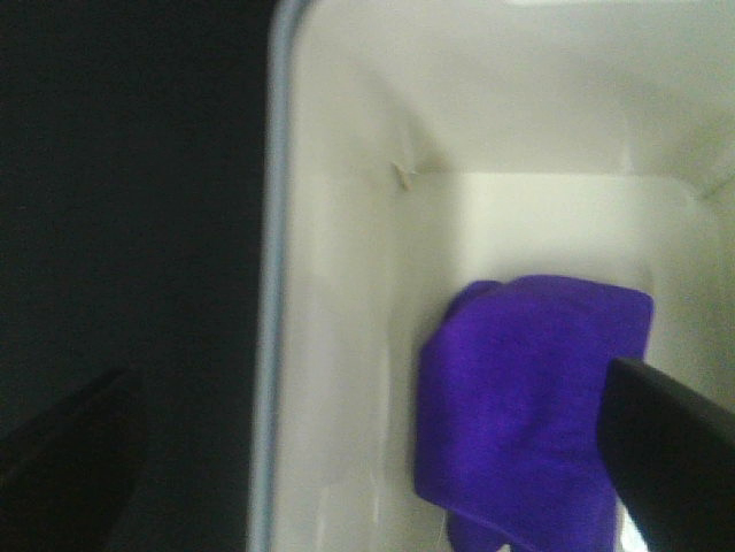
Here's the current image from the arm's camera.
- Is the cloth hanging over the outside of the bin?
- No, the cloth is lying inside the bin.
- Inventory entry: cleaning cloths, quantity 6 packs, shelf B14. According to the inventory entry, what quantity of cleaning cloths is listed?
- The entry lists 6 packs of cleaning cloths.
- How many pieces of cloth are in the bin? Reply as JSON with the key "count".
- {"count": 1}
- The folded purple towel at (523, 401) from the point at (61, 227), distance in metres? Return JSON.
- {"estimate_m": 0.331}
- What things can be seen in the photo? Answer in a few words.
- A purple cloth, a white bin, dark gripper fingers
